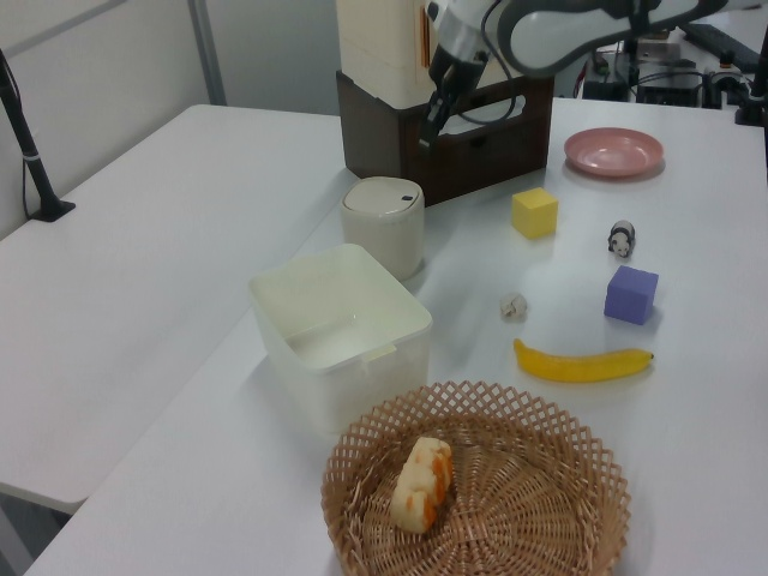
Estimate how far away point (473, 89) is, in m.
1.05
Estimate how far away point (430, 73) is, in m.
1.04
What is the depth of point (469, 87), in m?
1.04
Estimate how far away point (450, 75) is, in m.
1.02
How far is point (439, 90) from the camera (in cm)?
104.0
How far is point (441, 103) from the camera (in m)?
1.05
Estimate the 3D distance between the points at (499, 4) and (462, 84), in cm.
12.7
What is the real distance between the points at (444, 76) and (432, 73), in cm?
2.3
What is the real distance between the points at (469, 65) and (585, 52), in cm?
19.6
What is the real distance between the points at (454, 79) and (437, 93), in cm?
3.3
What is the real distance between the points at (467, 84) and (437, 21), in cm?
9.5
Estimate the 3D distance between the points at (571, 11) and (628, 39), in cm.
7.3
